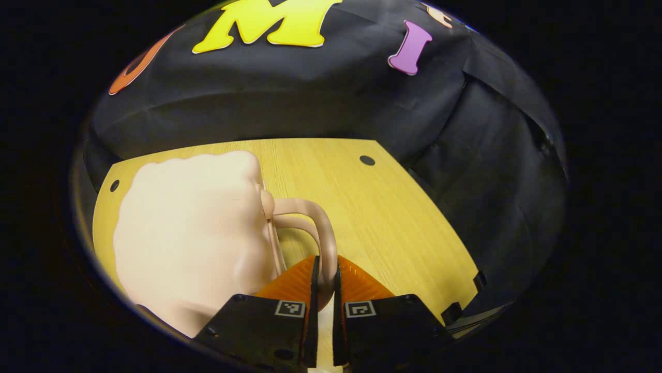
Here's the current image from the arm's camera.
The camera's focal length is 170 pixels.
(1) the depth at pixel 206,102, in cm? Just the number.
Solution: 27.0
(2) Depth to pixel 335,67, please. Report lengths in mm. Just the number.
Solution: 318
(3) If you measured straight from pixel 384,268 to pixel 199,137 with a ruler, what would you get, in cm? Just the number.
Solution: 60.0
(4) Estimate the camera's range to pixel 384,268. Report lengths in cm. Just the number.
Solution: 28.9
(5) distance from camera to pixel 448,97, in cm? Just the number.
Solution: 45.2
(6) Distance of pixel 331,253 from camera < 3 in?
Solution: No
